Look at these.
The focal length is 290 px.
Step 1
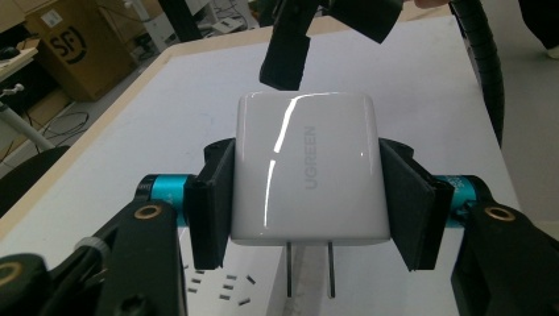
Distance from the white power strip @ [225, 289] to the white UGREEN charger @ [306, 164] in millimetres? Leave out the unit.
140
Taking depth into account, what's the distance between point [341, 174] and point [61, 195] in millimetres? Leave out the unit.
408
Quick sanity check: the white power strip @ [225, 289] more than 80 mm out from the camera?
yes
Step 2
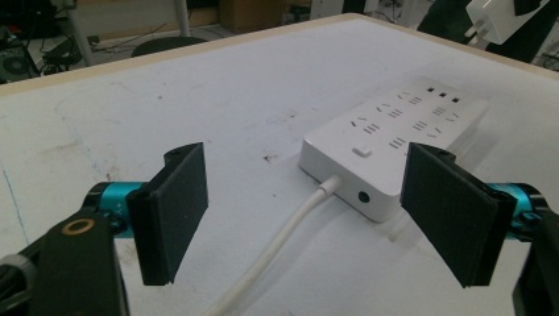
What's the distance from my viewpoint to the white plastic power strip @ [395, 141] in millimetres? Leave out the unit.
239
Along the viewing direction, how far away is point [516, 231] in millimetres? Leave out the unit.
72
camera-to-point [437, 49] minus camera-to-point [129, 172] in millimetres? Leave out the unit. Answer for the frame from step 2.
298
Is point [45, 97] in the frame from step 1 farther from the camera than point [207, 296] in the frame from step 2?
yes
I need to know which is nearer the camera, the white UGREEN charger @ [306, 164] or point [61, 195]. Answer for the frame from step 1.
white UGREEN charger @ [306, 164]
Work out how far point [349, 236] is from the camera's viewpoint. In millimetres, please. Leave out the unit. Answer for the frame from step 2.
199
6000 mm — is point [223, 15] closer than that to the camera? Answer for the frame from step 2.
yes
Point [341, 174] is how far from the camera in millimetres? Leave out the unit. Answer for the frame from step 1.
83
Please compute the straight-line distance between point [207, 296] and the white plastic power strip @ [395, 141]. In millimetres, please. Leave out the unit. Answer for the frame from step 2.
183
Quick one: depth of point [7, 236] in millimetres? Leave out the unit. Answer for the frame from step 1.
335
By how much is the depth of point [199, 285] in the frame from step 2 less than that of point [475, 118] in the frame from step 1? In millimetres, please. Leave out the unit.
98
